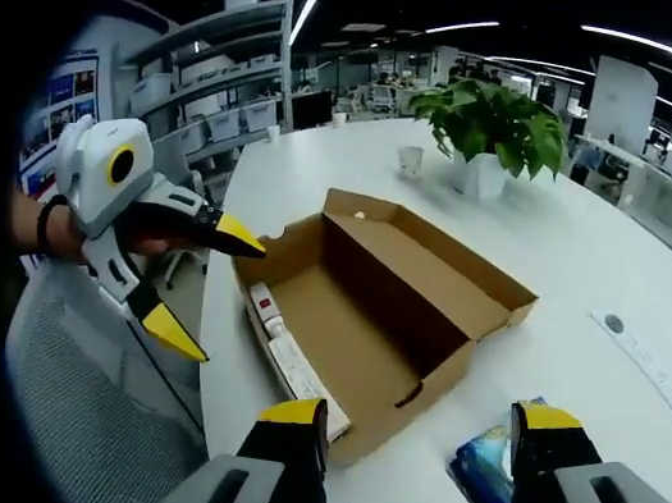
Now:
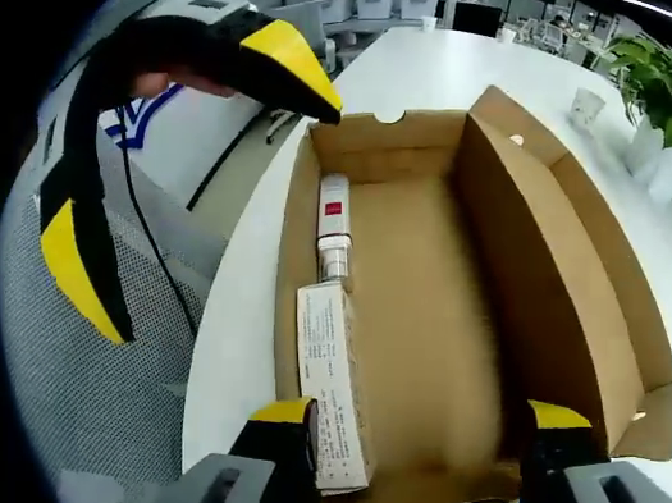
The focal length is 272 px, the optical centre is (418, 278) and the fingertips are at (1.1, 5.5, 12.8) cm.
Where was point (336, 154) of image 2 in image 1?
[253, 270]
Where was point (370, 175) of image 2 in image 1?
[278, 277]
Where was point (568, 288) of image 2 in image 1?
[420, 293]
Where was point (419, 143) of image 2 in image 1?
[299, 245]
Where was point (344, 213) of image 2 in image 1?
[272, 303]
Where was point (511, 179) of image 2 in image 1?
[361, 246]
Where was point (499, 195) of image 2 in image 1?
[357, 257]
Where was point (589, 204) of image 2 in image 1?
[421, 230]
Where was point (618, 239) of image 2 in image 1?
[450, 242]
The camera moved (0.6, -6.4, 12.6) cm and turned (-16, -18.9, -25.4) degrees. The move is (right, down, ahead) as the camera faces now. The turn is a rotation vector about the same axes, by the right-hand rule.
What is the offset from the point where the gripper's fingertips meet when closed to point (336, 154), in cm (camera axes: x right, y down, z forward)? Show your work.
Match in image 1: (253, 270)
Lens distortion: too large to triangulate
Depth by eye ≈ 23.0 cm
Right of the camera ≈ -7.8 cm
Down from the camera ≈ -11.8 cm
From the fingertips = (right, down, depth) − fingertips = (-7.8, -11.8, 23.0) − (1.1, 5.5, 12.8) = (-8.9, -17.3, 10.2) cm
Between the fingers? no
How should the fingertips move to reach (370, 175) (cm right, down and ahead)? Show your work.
Match in image 1: (278, 277)
Lens distortion: too large to triangulate
Depth by eye ≈ 26.5 cm
Right of the camera ≈ -5.0 cm
Down from the camera ≈ -10.7 cm
From the fingertips = (right, down, depth) − fingertips = (-5.0, -10.7, 26.5) − (1.1, 5.5, 12.8) = (-6.1, -16.2, 13.7) cm
Between the fingers? no
